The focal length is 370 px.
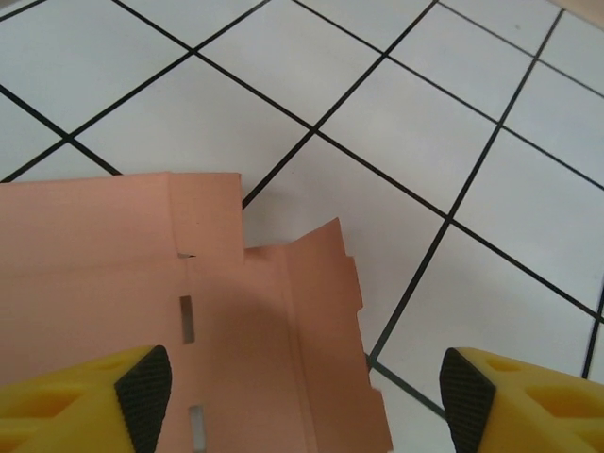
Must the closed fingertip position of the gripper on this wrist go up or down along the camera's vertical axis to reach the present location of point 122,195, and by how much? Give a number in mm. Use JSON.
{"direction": "up", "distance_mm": 49}

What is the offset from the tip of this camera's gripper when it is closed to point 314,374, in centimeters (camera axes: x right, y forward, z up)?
(0.5, 6.2, -2.7)

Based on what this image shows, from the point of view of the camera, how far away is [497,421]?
0.068 m

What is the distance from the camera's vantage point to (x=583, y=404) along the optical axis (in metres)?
0.067

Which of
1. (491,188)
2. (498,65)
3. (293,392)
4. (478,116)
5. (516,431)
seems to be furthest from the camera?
(498,65)

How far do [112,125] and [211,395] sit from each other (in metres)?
0.157

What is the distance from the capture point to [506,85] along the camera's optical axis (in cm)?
29.2

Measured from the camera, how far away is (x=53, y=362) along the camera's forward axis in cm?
14.8

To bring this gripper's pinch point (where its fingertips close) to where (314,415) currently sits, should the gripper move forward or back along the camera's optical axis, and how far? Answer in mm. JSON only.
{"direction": "forward", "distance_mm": 62}

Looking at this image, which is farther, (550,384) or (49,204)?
(49,204)

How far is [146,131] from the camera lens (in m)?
0.214

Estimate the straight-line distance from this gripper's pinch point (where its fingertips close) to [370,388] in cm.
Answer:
4.5

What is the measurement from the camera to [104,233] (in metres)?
0.167

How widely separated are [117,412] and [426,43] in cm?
32.3

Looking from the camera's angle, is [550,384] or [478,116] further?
[478,116]

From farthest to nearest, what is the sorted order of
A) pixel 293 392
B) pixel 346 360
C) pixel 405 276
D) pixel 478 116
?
pixel 478 116 > pixel 405 276 > pixel 293 392 > pixel 346 360

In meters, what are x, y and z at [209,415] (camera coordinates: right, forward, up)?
(-0.037, 0.151, -0.076)

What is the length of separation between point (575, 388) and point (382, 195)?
16.2 centimetres

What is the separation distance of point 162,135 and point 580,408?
0.215 meters

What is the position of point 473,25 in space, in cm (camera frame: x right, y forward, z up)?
(15.0, 32.1, 17.7)

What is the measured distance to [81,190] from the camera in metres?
0.167

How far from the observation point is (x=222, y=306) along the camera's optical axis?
16.9 cm

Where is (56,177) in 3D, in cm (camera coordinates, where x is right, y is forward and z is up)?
(-12.7, 19.2, 2.6)

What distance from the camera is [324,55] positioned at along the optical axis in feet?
0.887

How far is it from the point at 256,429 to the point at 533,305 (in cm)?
16.4

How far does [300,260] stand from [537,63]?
0.954 ft

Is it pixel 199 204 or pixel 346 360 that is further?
pixel 199 204
